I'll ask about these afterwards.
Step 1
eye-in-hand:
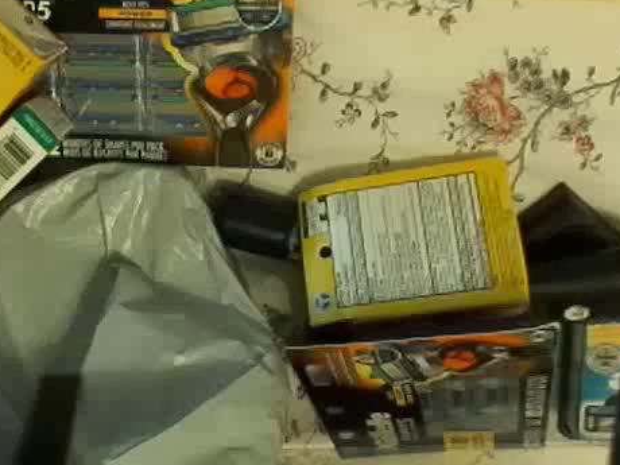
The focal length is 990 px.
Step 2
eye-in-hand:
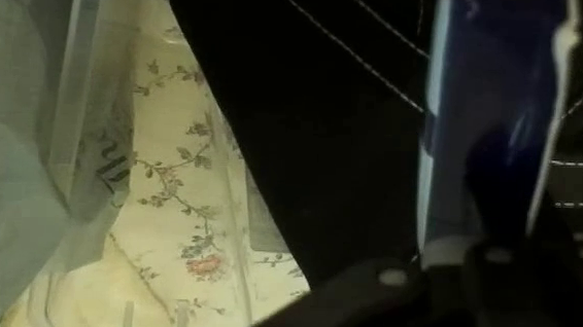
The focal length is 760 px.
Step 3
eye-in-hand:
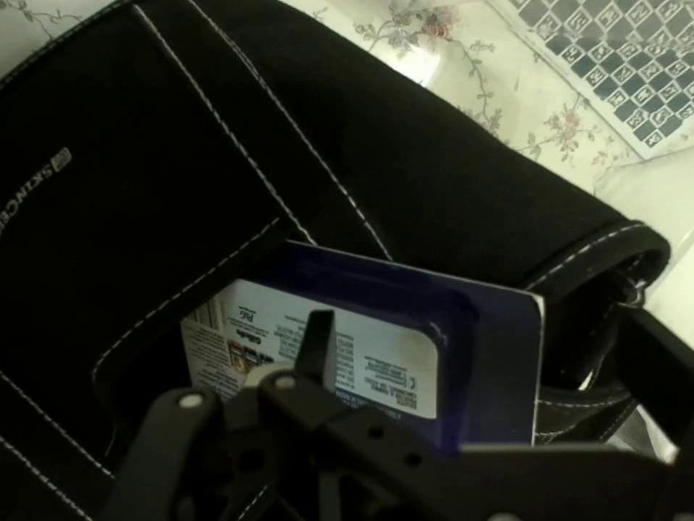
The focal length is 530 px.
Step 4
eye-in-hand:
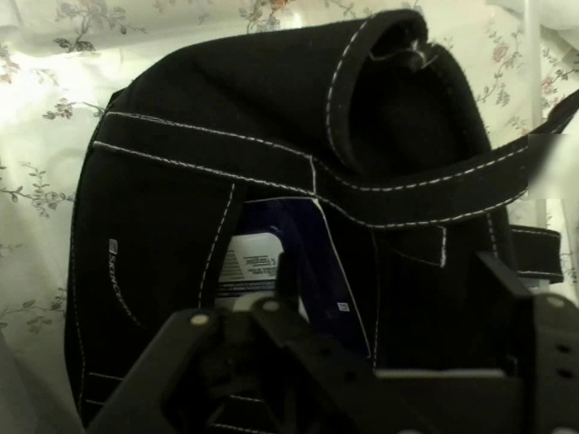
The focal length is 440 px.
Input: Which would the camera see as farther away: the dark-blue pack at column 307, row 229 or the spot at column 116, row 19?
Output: Depth comparison of the dark-blue pack at column 307, row 229 and the spot at column 116, row 19: the farther is the spot at column 116, row 19.
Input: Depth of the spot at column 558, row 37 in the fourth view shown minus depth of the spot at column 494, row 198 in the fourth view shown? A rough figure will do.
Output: Subtracting the depth of the spot at column 494, row 198 in the fourth view shown from that of the spot at column 558, row 37 in the fourth view shown gives 13 inches.
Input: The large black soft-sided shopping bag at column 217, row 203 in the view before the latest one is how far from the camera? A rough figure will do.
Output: Looking through the camera, the large black soft-sided shopping bag at column 217, row 203 in the view before the latest one is about 9 inches away.
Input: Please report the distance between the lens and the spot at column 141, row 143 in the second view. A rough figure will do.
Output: The distance between the lens and the spot at column 141, row 143 in the second view is 26 inches.
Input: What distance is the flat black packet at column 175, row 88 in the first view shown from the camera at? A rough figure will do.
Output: From the lens, the flat black packet at column 175, row 88 in the first view shown is about 21 inches away.
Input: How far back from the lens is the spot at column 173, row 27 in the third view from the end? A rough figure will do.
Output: The depth of the spot at column 173, row 27 in the third view from the end is 23 inches.
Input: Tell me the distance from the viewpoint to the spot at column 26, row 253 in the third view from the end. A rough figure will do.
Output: The estimated depth of the spot at column 26, row 253 in the third view from the end from the camera is 11 inches.
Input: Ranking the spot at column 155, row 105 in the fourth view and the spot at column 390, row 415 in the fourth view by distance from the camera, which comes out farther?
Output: In terms of distance to the camera, between the spot at column 155, row 105 in the fourth view and the spot at column 390, row 415 in the fourth view the larger belongs to the spot at column 155, row 105 in the fourth view.
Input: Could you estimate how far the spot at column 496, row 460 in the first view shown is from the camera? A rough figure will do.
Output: From the lens, the spot at column 496, row 460 in the first view shown is about 26 inches away.
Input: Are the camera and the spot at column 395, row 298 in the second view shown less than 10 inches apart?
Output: Yes.
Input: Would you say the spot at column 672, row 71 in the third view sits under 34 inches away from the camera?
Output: Yes.
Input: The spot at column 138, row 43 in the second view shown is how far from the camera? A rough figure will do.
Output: The distance from the camera to the spot at column 138, row 43 in the second view shown is 24 inches.
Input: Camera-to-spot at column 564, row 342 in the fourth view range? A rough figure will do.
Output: The picture puts the spot at column 564, row 342 in the fourth view at a depth of 4 inches.
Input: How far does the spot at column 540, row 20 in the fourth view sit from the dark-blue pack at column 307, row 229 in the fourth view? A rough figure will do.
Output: Between the dark-blue pack at column 307, row 229 in the fourth view and the spot at column 540, row 20 in the fourth view, the distance is 18 inches.
